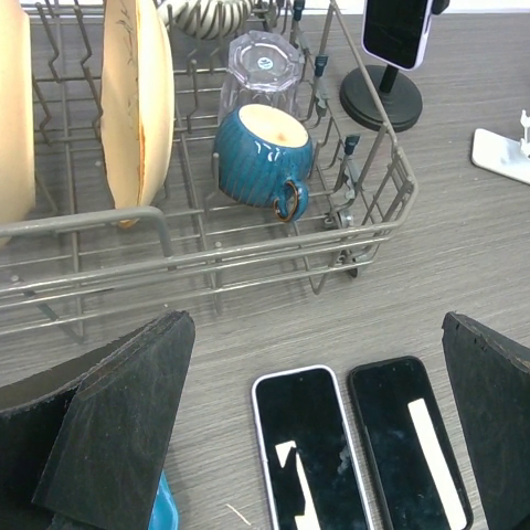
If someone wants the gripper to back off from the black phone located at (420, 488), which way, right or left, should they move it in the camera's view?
left
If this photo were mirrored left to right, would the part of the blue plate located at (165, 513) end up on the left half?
no
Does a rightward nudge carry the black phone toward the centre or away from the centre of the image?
away from the centre
